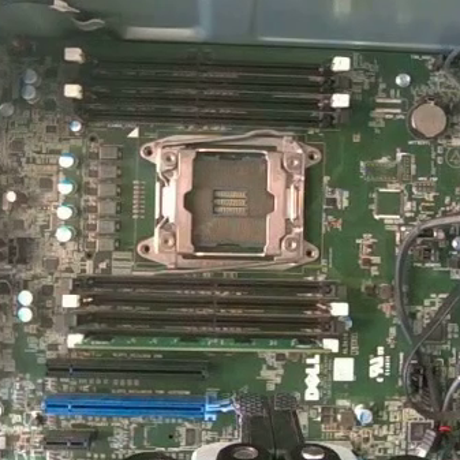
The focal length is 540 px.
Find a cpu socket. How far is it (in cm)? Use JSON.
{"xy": [231, 193], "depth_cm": 31.1}
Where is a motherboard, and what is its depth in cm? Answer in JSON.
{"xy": [182, 214], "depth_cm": 30.4}
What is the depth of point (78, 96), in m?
0.297
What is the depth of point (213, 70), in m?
0.313
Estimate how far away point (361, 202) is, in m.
0.316
